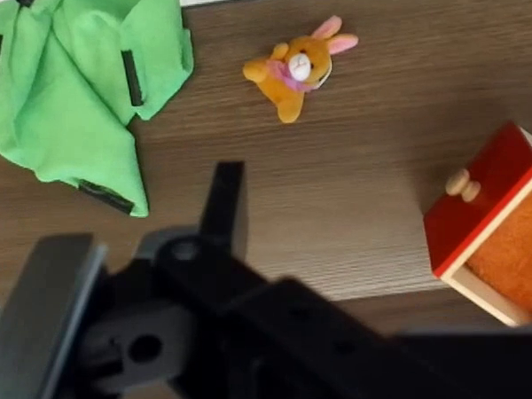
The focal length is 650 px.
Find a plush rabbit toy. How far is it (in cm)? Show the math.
Pixel: (290, 74)
Opposite edges: (265, 96), (342, 34)
Apparent size = √((342 − 265)² + (96 − 34)²) = 99 px
Actual size ≈ 7.7 cm
Depth = focal length × actual size ÷ apparent size = 650 × 7.7 ÷ 99 = 50.6 cm
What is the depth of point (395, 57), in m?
0.516
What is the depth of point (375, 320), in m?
0.620
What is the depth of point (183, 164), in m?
0.561
